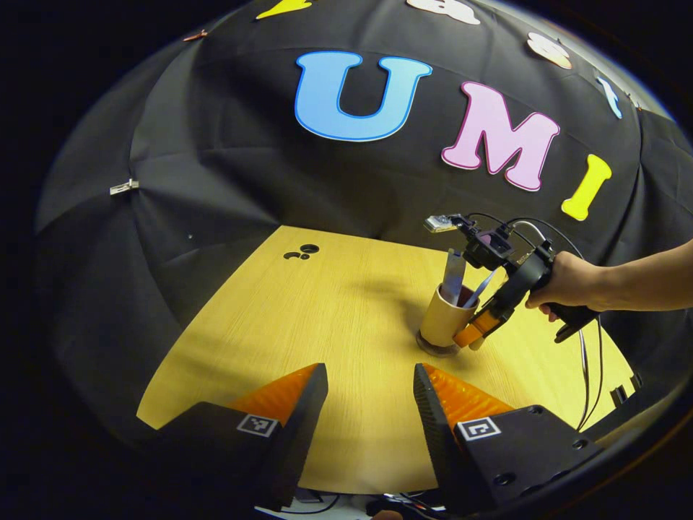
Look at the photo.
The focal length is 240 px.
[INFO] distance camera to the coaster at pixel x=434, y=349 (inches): 13.8
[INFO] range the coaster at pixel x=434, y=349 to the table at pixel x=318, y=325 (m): 0.210
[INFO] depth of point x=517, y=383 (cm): 27.9
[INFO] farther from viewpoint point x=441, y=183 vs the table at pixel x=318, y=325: point x=441, y=183
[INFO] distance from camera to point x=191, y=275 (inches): 22.4
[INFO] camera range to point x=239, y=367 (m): 0.284
